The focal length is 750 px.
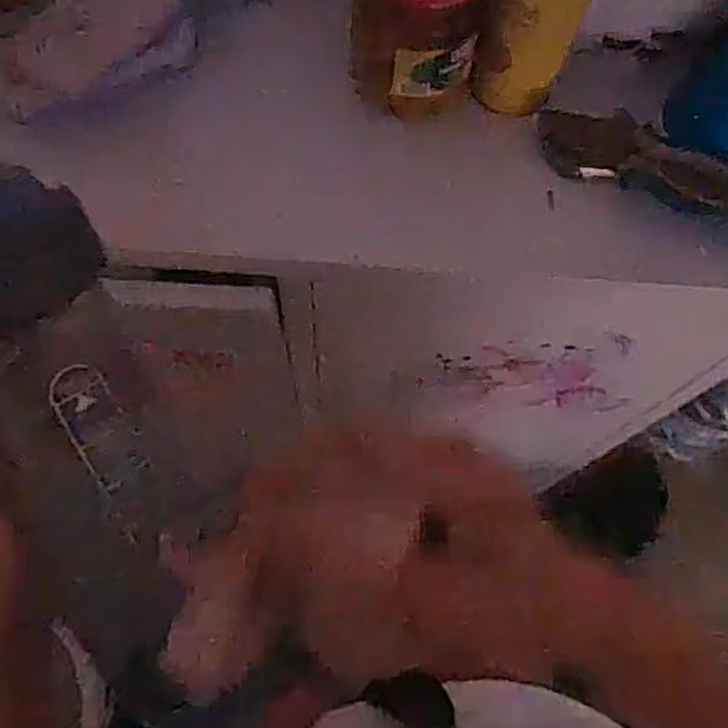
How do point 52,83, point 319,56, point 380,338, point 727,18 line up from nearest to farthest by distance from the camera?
point 727,18, point 52,83, point 319,56, point 380,338

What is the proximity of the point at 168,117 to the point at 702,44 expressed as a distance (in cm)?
42.7

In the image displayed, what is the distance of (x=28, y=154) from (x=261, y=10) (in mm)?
223

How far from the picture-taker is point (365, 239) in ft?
2.222

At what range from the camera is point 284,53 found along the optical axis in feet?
2.026

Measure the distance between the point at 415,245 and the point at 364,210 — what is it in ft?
0.186

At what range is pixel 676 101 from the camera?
0.556m

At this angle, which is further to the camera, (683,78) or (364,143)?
(364,143)

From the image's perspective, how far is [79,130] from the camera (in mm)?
577

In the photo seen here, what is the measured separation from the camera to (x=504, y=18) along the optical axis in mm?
483

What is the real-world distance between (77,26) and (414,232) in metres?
0.325

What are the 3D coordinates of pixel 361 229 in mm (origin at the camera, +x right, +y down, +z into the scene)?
(-2, -123, 676)

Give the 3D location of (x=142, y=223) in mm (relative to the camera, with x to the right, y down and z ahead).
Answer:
(-184, -117, 615)

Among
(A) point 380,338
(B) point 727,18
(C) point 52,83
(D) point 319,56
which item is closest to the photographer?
(B) point 727,18

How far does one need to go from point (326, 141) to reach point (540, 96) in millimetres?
200

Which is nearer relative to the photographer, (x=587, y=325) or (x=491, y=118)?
(x=491, y=118)

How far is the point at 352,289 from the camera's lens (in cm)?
69.9

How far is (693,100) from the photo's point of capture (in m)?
0.545

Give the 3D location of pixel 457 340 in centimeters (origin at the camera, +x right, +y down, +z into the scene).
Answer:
(8.9, -2.3, 71.0)

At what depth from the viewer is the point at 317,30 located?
2.021ft

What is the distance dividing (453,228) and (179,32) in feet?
0.932

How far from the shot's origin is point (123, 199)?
1.986 feet
